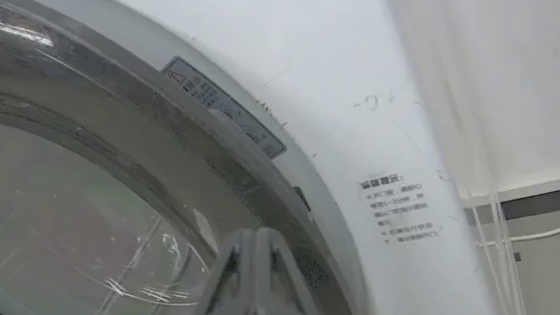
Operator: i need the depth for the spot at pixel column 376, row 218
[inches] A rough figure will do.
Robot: approximately 9 in
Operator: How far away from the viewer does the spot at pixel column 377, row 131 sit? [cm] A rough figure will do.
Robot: approximately 22 cm
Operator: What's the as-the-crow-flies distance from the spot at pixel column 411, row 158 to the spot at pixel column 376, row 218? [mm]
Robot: approximately 36 mm
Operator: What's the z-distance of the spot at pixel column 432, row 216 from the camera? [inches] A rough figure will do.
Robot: approximately 9 in
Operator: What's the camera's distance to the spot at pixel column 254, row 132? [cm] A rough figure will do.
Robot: approximately 21 cm
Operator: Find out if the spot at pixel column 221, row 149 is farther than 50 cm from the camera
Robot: no
